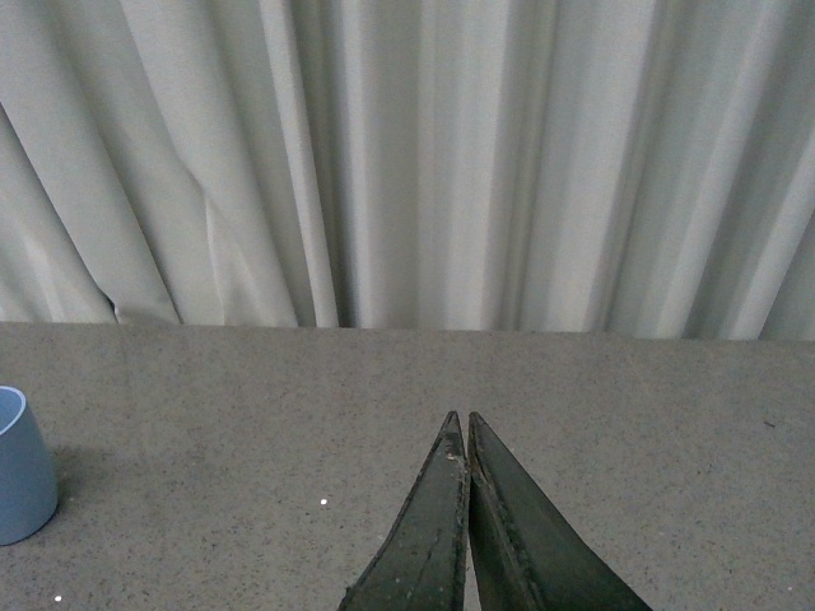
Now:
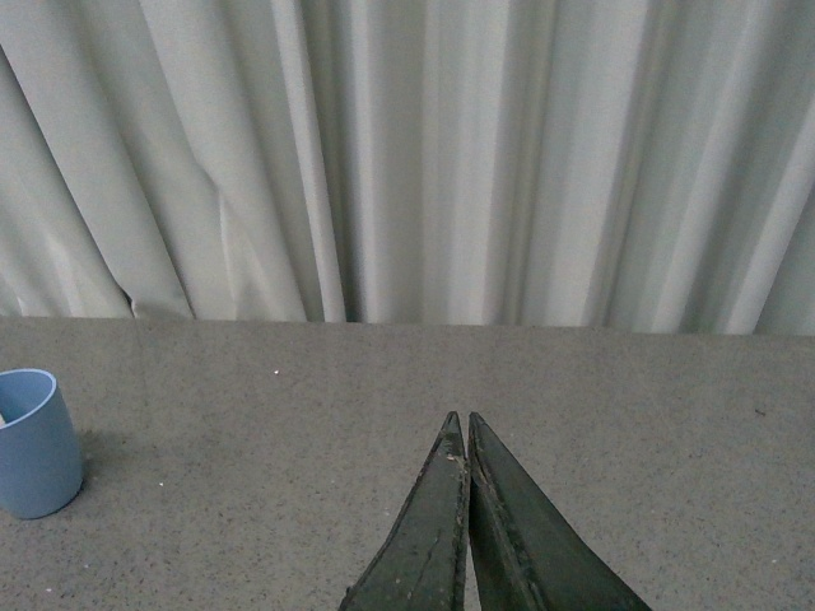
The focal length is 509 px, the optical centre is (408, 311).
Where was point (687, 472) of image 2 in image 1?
[695, 490]
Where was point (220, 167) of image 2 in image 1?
[205, 167]
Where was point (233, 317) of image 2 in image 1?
[221, 322]
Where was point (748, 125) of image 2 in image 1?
[758, 124]
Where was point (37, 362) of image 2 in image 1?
[14, 371]
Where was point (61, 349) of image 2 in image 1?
[40, 357]
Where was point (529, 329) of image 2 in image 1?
[528, 334]
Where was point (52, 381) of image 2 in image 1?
[22, 399]
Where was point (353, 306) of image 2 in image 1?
[346, 310]
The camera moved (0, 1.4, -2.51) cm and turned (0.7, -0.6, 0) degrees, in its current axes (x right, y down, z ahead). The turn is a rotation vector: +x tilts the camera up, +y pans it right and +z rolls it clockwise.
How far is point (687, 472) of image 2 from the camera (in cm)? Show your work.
Same point in image 1: (695, 490)
Lens distortion: small
With the camera's turn undone = (695, 490) rotated by (-0.7, 0.6, 0) degrees = (703, 498)
Shift in y = 498 − 472 = 26 px
Pixels from centre = 498 − 311 = 187 px
Depth = (focal length × move down − pixels from centre × move ahead) / shift = (509 × 1.4 − 187 × (-2.51)) / 26 = (712.6 − (-469.37)) / 26 = 1181.97 / 26 = 45.5 cm
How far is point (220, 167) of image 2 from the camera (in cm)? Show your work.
Same point in image 1: (205, 167)
Lens distortion: small
With the camera's turn undone = (205, 167) rotated by (-0.7, 0.6, 0) degrees = (212, 174)
Shift in x = 212 − 220 = -8 px, too small to triangulate
Estimated depth ≈ 56.0 cm
